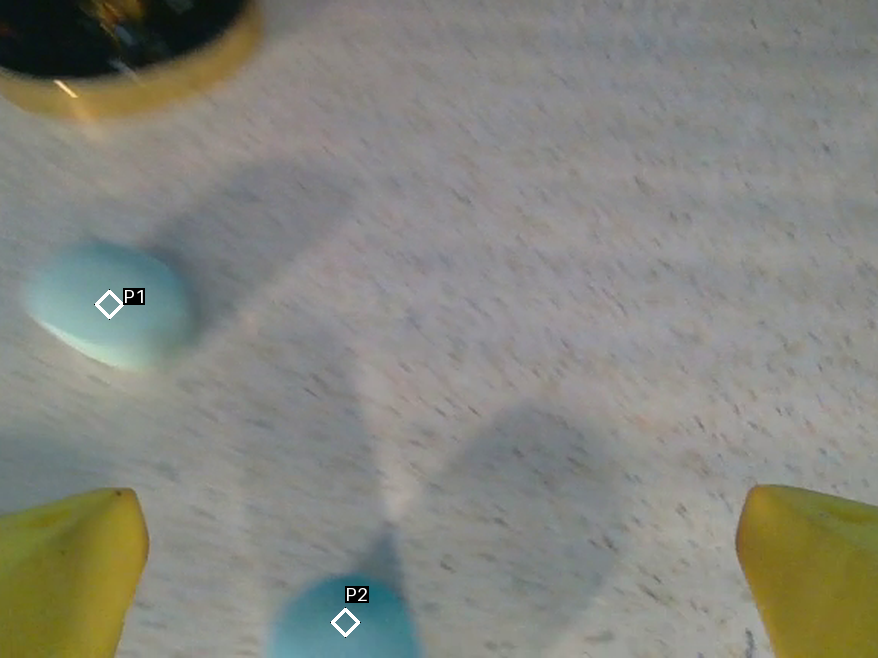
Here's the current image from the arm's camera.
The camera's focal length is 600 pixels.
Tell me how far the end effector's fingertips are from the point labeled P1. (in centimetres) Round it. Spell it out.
seventeen centimetres
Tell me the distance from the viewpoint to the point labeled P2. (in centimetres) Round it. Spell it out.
fifteen centimetres
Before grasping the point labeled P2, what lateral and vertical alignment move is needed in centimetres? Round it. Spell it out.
left two centimetres, then down seven centimetres
